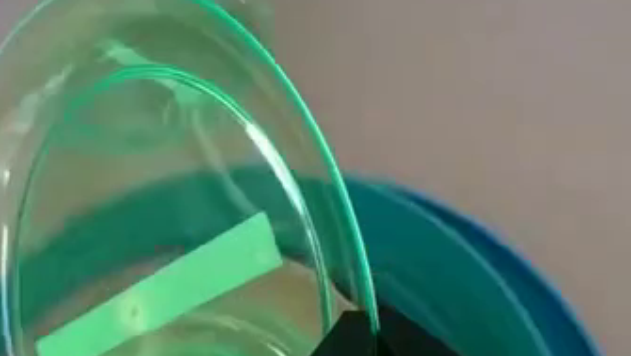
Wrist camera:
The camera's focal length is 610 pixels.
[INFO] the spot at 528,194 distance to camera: 278 mm.
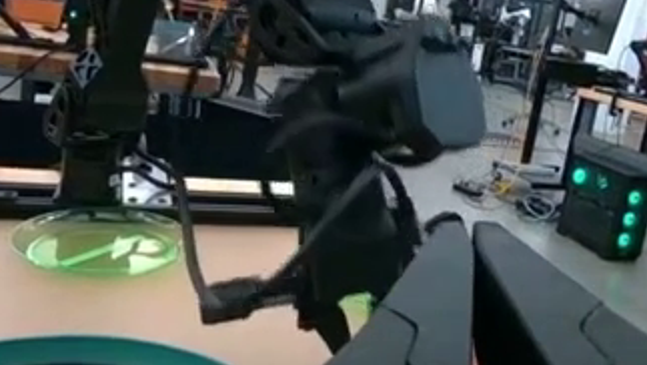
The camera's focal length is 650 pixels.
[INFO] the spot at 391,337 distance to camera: 68 mm.
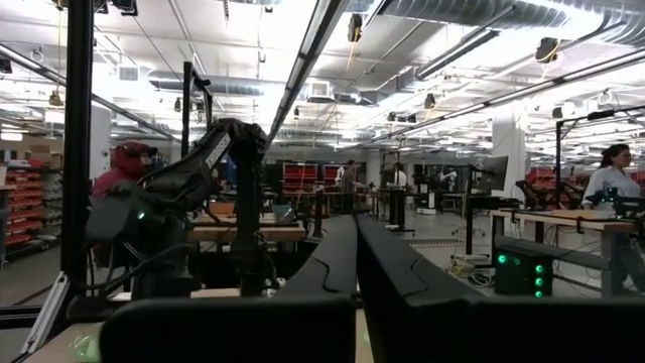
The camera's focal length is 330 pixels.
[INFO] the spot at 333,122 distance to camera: 5819 mm.
